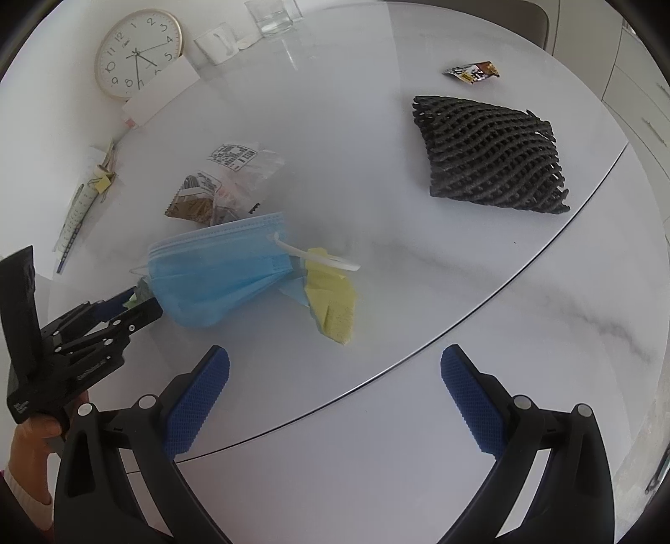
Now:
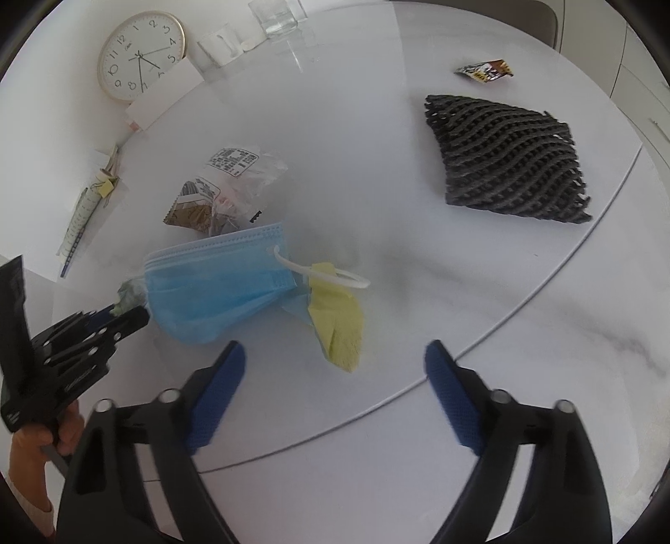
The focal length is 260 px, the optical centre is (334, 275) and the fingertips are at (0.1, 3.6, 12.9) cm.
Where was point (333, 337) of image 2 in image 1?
[327, 314]
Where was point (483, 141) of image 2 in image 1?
[466, 138]
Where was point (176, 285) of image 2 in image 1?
[181, 271]
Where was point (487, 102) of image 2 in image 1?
[471, 102]
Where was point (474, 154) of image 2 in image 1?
[457, 150]
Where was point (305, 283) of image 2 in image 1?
[302, 267]
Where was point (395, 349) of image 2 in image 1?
[385, 326]
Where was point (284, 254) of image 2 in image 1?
[283, 240]
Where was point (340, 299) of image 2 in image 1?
[333, 281]
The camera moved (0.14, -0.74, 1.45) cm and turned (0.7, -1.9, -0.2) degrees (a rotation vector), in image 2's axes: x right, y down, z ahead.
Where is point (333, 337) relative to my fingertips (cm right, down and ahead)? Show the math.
Match in image 1: (327, 314)
Lens distortion: small
Without the rotation = (327, 314) rotated by (-0.7, 1.9, 0.2) degrees = (335, 317)
Parallax in y = 317 - 337 = -20 px
Pixels from centre = 317 - 275 = 42 px
Depth = (focal length * move down - pixels from centre * move ahead) / parallax = (260 * (-0.74) - 42 * 1.45) / (-20) = (-192.4 - 60.9) / (-20) = -253.3 / (-20) = 12.7 cm
Right of the camera = (x - centre x) * depth / focal length = (333 - 334) * 12.7 / 260 = 0.0 cm
Down from the camera = (y - centre y) * depth / focal length = (337 - 275) * 12.7 / 260 = 3.0 cm
From the fingertips = (right, down, depth) - fingertips = (0.0, 3.0, 12.7) - (0.1, 3.6, 12.9) = (-0.1, -0.6, -0.2) cm
Between the fingers? yes
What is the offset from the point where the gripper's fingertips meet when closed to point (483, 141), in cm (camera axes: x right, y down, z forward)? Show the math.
Match in image 1: (466, 138)
Lens distortion: too large to triangulate
Estimated depth ≈ 13.5 cm
Right of the camera ≈ 10.0 cm
Down from the camera ≈ -9.0 cm
From the fingertips = (right, down, depth) - fingertips = (10.0, -9.0, 13.5) - (0.1, 3.6, 12.9) = (9.9, -12.6, 0.6) cm
Between the fingers? no
